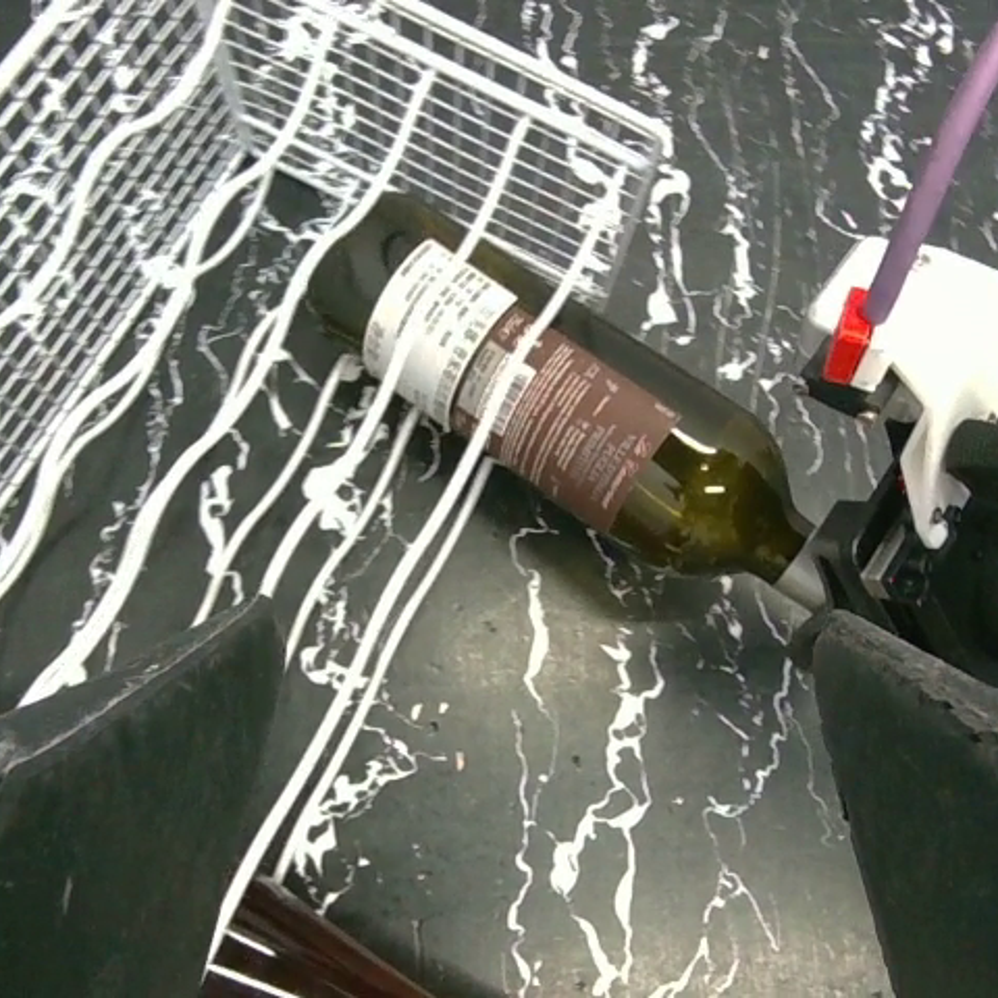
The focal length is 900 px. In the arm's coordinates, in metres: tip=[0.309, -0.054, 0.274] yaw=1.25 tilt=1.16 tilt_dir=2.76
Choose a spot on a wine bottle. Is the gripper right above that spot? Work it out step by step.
Wine bottle: pixel (641, 452)
Where the gripper would land: (465, 710)
Error right in the image ≈ 0.056 m
Error up in the image ≈ 0.085 m
Image right, in the arm's axes = (cos(yaw), sin(yaw)) = (cos(1.25), sin(1.25)) = (0.315, 0.949)
Image up, in the arm's axes = (-sin(yaw), cos(yaw)) = (-0.949, 0.315)
Move = error right · image right + error up · image up = 0.056 · (0.315, 0.949) + 0.085 · (-0.949, 0.315) = (-0.063, 0.080) m
Target = tip + move = (0.309, -0.054) + (-0.063, 0.080) = (0.246, 0.026) m
Length of the move = √((-0.063)² + 0.080²) = 0.102 m
Lined up (within 0.02 m)? 0.102 ≥ 0.02, so no
